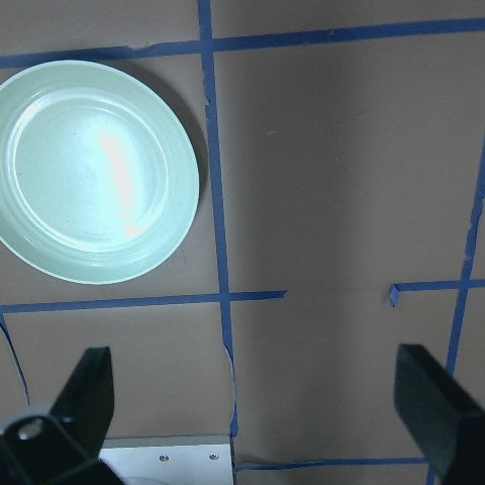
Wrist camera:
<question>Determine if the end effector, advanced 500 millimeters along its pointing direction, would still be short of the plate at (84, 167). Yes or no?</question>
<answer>No.</answer>
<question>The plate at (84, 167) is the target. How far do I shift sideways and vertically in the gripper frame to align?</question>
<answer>13.6 centimeters to the left; 4.9 centimeters up.</answer>
